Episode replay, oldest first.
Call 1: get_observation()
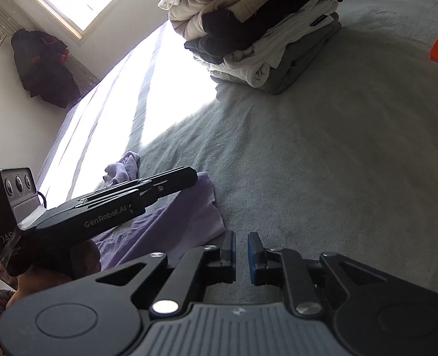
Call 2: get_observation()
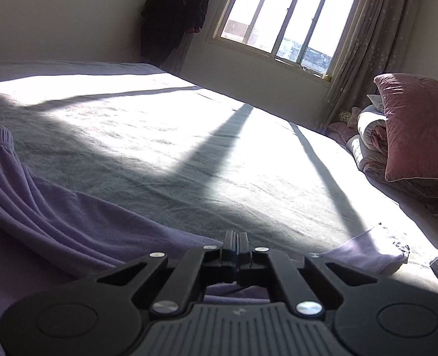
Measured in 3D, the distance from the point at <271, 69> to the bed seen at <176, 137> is 2252 mm.
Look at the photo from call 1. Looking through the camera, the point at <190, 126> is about 333 mm away.
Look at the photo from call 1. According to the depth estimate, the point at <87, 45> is 2226 mm from the camera.
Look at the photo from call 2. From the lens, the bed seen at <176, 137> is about 492 mm away.
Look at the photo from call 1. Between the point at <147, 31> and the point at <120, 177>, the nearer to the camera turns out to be the point at <120, 177>.
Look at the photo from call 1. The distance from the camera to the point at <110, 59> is 2392 mm.
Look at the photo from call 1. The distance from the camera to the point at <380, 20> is 210 mm.
